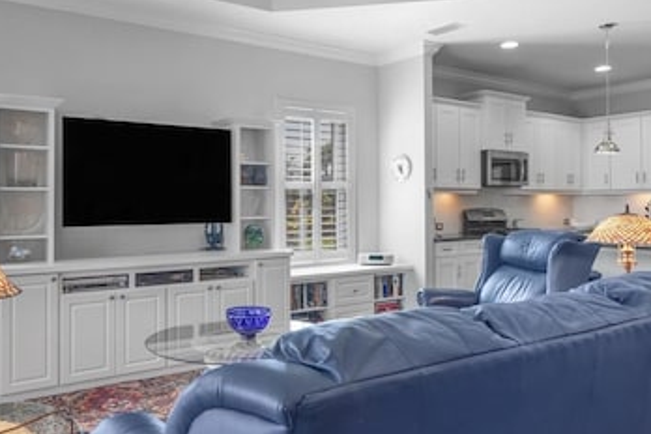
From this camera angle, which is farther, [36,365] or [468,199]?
[468,199]

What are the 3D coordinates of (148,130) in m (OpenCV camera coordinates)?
(-1.40, -0.69, 4.60)

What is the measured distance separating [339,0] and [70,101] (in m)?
2.24

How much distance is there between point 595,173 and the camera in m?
8.02

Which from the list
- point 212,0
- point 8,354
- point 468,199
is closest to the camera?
point 8,354

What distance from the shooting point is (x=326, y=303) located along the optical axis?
17.7 feet

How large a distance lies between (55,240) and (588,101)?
7.41 m

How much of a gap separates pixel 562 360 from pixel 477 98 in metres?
5.74

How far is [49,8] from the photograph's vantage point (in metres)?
4.31

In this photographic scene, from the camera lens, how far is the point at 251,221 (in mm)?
5248

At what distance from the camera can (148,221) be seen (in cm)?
461

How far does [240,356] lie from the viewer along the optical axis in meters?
2.68

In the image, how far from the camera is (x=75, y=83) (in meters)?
4.44

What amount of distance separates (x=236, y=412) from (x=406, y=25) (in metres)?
4.70

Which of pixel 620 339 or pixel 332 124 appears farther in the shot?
pixel 332 124

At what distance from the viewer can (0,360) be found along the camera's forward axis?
3667mm

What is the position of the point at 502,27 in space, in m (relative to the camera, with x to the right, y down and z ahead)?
(1.57, -1.70, 5.40)

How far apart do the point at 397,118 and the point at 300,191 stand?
127 cm

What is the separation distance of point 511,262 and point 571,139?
4.29 metres

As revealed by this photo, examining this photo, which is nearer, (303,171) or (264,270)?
(264,270)

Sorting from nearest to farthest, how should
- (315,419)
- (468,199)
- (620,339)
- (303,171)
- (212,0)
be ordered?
(315,419) → (620,339) → (212,0) → (303,171) → (468,199)

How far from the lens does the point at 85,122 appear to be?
4298mm

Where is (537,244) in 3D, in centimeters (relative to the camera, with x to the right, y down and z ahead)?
(146, 19, 418)
